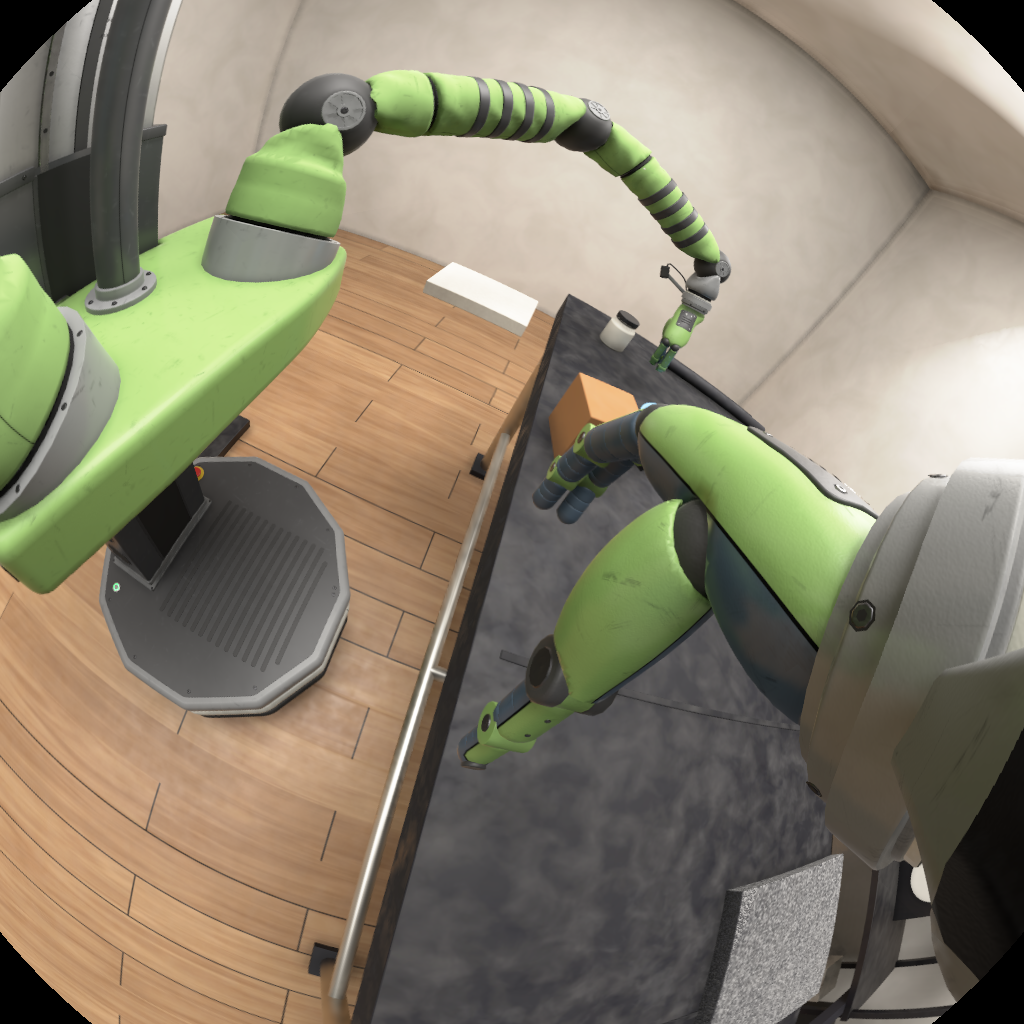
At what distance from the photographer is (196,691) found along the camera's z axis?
54.5cm

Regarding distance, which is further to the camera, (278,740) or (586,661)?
(278,740)

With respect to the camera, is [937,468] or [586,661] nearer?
[586,661]

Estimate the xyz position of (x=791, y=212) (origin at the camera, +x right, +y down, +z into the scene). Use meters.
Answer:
(1.816, -1.946, 1.613)

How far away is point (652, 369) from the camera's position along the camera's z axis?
952 millimetres

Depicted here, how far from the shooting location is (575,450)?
0.18 metres

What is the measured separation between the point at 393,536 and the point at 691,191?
8.606 ft

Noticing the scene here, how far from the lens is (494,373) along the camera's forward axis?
1.94 metres

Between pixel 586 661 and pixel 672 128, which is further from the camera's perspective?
pixel 672 128

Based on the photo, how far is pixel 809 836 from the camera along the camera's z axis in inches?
14.41

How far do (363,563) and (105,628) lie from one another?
2.739 ft

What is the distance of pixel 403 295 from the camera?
80.68 inches

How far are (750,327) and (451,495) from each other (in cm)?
251.2

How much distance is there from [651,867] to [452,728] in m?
0.28

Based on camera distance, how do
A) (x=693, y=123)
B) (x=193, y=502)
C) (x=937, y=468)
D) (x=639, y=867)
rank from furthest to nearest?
(x=693, y=123), (x=937, y=468), (x=193, y=502), (x=639, y=867)

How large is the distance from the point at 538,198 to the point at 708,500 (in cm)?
281.5

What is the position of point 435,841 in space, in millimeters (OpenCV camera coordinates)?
(-64, 274, 249)

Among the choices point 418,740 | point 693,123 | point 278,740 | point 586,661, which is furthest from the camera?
point 693,123

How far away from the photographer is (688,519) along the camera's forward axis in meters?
0.08

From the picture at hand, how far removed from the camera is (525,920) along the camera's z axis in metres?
0.22

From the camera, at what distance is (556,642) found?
99mm

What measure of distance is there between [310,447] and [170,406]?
3.768ft

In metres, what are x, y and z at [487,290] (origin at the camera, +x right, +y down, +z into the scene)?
(-0.051, -0.465, 0.749)
